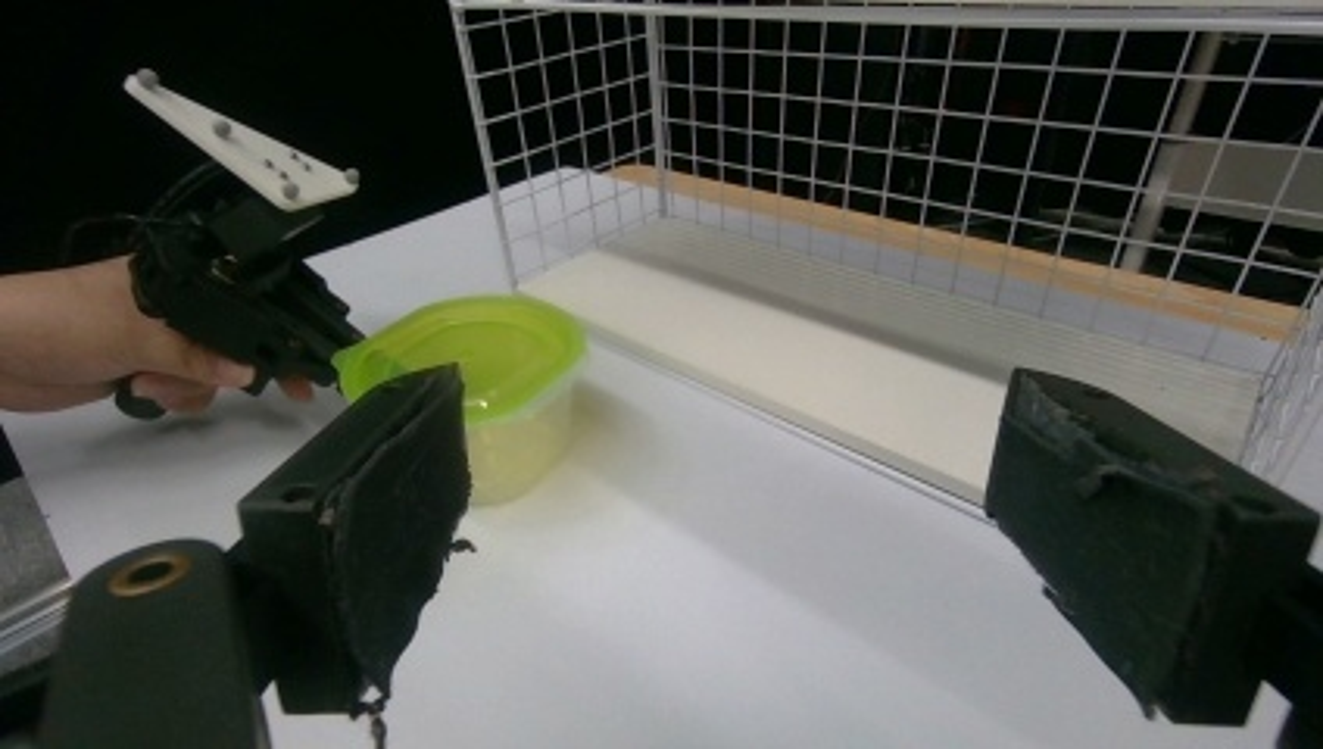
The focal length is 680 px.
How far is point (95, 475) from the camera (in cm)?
34.3
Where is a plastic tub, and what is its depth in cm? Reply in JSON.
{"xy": [513, 338], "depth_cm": 33.9}
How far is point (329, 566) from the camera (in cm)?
6.3
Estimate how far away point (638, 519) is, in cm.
29.5
